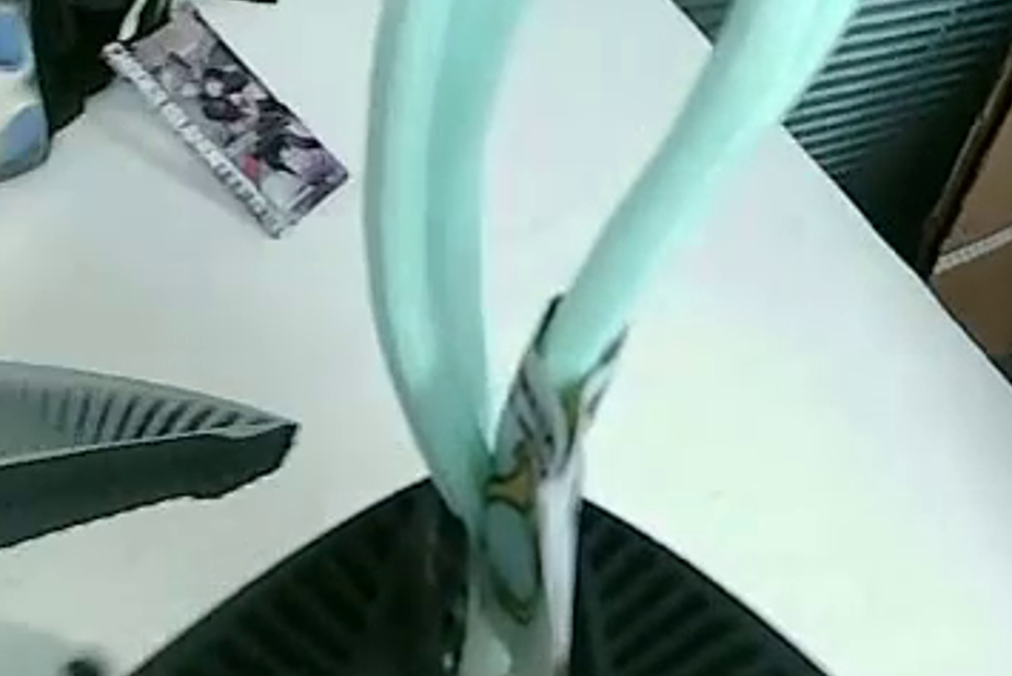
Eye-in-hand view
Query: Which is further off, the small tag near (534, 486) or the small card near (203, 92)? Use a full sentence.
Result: Given the small tag near (534, 486) and the small card near (203, 92), the farther one from the lens is the small card.
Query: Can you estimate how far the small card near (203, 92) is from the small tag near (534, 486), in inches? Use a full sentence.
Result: The actual distance between the small tag near (534, 486) and the small card near (203, 92) is close to 17.3 inches.
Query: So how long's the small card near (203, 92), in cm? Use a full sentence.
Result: The object referred to as the small card near (203, 92) is roughly 9.4 centimeters long.
